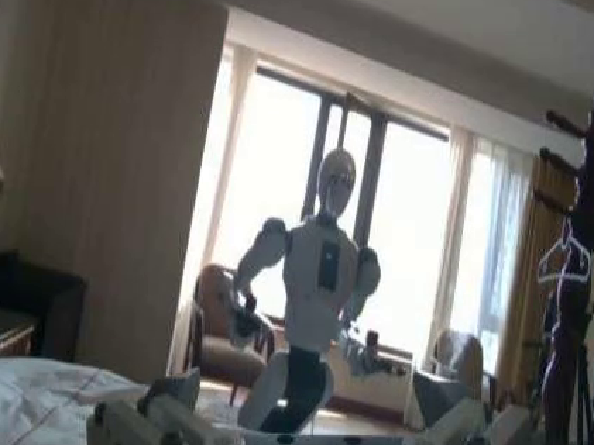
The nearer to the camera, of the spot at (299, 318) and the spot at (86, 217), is the spot at (299, 318).
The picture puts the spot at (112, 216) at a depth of 3.2 m.
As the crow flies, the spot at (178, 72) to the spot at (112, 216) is 0.9 m.
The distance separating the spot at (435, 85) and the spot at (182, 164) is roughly 2.0 m.
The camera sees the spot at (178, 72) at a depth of 3.4 m.
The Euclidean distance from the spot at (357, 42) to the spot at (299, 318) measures 2.2 m.
